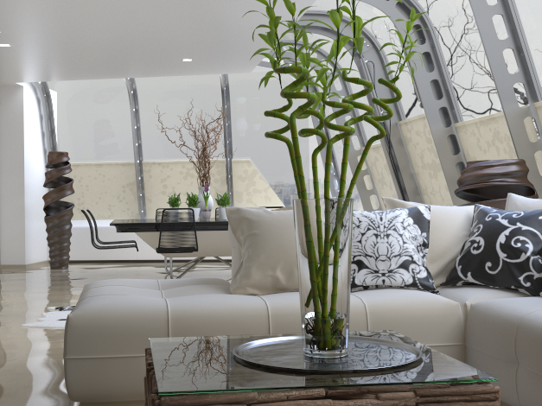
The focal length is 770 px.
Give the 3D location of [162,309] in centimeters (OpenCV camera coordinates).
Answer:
(-49, 48, 346)

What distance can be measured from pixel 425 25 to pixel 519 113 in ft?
6.20

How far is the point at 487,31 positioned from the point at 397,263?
3.29 m

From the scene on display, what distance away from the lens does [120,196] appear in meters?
13.2

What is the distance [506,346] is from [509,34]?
3930mm

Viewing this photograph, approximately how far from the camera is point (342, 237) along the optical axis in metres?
2.52

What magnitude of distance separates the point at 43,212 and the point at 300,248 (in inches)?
429

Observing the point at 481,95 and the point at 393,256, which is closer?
the point at 393,256

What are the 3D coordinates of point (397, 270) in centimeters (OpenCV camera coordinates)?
(63, 34, 393)

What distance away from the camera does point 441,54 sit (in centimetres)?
797

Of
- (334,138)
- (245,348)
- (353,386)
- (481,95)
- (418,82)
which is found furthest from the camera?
(418,82)

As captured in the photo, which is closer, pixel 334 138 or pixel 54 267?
pixel 334 138

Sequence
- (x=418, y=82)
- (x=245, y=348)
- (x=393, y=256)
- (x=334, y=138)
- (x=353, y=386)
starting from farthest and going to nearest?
(x=418, y=82) → (x=393, y=256) → (x=245, y=348) → (x=334, y=138) → (x=353, y=386)

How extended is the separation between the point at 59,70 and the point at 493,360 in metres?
8.64

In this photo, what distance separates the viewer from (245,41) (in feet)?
30.0

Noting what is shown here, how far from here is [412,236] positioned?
4060 millimetres

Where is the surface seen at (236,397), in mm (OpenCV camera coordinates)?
(-95, 527, 2084)

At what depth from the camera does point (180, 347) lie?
2703mm

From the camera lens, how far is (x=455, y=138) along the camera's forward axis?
8.16m

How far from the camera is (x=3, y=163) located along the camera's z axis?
1191cm

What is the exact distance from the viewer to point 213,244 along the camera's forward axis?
9.12 meters

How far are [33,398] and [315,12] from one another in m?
6.68

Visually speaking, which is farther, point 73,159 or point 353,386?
point 73,159
